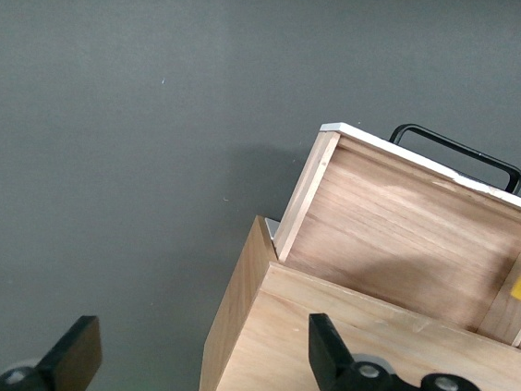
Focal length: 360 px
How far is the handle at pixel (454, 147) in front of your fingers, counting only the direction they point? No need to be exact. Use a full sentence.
The approach depth from the fingertips to the handle at pixel (454, 147) is about 0.25 m.
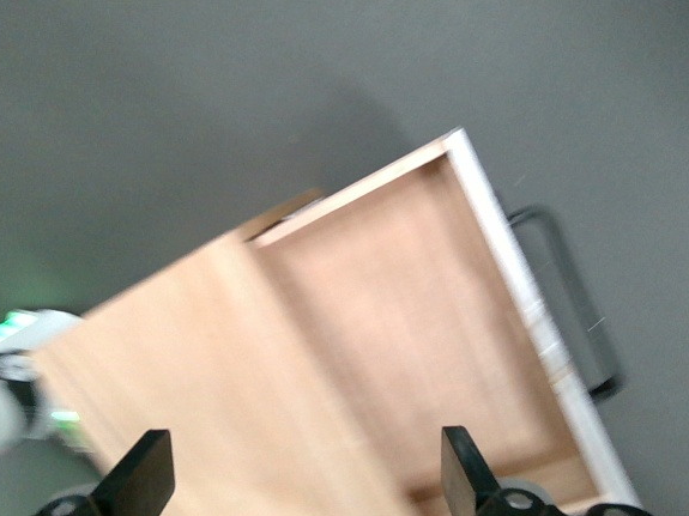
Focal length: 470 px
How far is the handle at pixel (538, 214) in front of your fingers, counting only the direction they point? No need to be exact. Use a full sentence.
The approach depth from the fingertips to the handle at pixel (538, 214) is about 0.31 m.
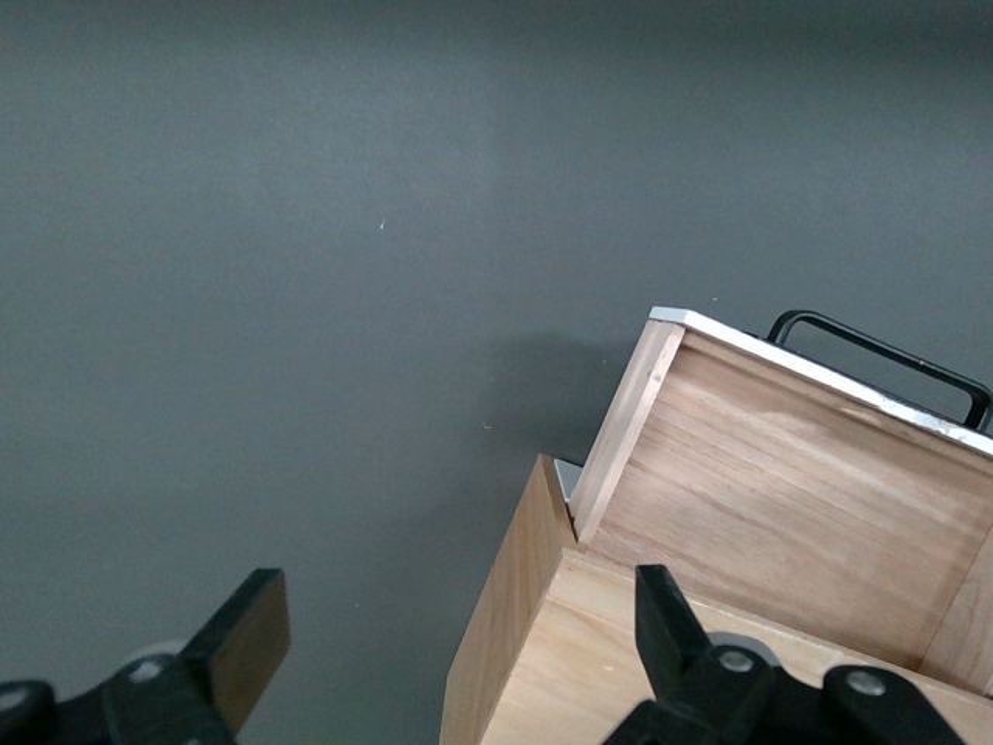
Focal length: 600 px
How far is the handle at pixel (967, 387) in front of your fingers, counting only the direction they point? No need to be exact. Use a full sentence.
The approach depth from the fingertips to the handle at pixel (967, 387) is about 0.24 m.
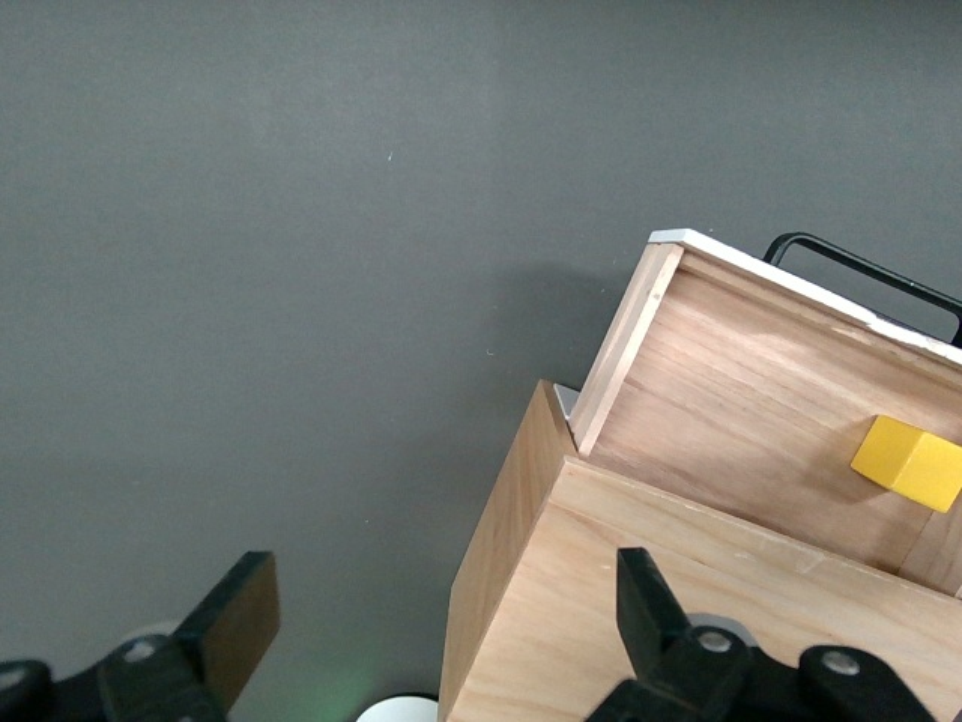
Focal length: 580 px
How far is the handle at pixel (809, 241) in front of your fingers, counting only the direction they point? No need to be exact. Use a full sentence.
The approach depth from the fingertips to the handle at pixel (809, 241) is about 0.24 m.
